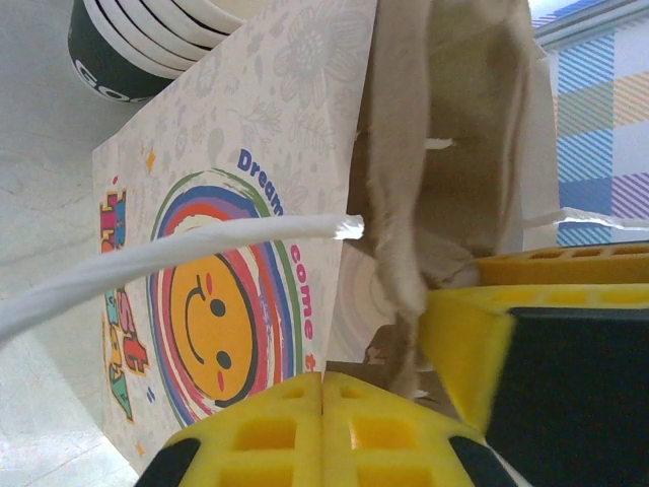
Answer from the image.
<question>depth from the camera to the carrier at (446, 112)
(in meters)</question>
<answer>0.155</answer>
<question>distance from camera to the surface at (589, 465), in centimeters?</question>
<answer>7.8</answer>
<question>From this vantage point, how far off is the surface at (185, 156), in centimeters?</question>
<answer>15.4</answer>
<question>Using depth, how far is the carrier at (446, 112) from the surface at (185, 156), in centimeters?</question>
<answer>10.4</answer>
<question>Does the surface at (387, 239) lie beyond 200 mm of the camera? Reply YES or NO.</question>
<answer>NO</answer>
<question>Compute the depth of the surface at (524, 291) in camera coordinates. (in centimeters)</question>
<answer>10.4</answer>
